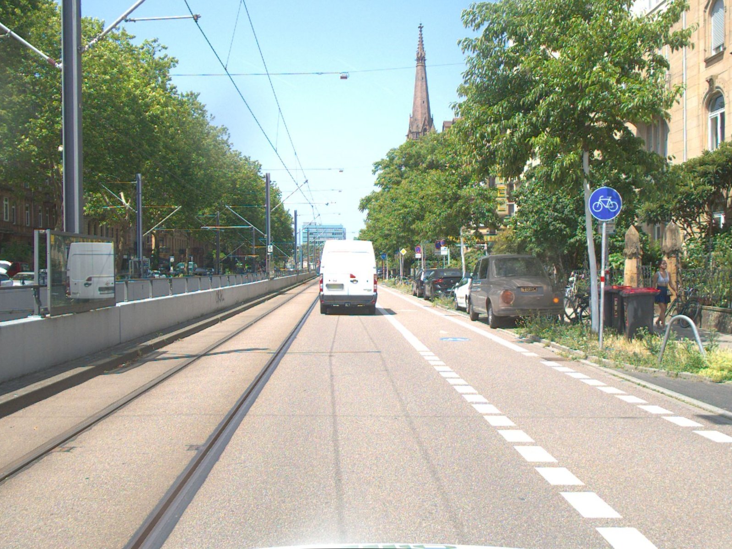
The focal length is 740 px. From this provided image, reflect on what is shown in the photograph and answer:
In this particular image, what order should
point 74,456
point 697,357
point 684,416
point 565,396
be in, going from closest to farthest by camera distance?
1. point 74,456
2. point 684,416
3. point 565,396
4. point 697,357

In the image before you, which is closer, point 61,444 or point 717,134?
point 61,444

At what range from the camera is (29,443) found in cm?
675

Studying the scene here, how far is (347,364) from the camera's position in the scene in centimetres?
1247

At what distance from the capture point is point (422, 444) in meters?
6.74

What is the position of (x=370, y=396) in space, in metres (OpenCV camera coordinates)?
(0.05, 1.47, 9.33)

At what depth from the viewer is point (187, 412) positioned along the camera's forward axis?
26.7 ft

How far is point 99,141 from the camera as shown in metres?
45.8

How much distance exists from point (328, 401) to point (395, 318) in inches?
618

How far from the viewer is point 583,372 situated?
1179cm

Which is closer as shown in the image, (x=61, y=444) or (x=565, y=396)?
(x=61, y=444)

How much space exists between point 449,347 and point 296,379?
542 cm

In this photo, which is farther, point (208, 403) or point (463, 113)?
point (463, 113)

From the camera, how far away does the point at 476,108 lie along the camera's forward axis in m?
16.0

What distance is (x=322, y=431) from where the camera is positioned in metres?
7.27

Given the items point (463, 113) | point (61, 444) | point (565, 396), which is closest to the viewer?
point (61, 444)

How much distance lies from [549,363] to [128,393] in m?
7.18

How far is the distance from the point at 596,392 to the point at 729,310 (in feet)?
28.6

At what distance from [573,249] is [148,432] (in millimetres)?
23667

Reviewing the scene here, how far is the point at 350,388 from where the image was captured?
999 centimetres

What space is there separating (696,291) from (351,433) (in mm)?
13934

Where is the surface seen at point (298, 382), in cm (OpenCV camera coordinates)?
(-98, 148, 1059)

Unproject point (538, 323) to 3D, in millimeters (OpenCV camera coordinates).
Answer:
(4084, 1109, 17546)
